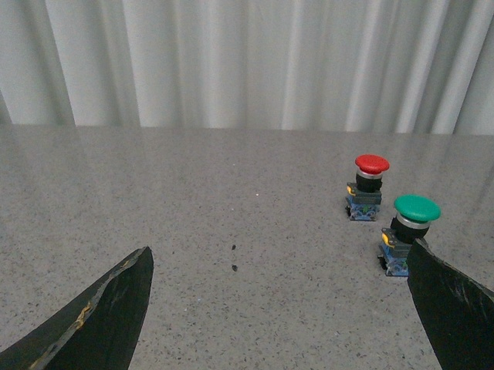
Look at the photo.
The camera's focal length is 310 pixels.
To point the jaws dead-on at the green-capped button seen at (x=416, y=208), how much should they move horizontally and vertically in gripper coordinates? 14.2cm to the right and 8.1cm down
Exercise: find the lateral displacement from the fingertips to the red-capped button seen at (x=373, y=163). 13.7cm to the right
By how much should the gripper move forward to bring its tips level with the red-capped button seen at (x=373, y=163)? approx. 24.3cm
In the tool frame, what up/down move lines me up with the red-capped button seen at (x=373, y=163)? 8.1cm down
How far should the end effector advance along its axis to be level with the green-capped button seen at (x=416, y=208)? approx. 14.9cm
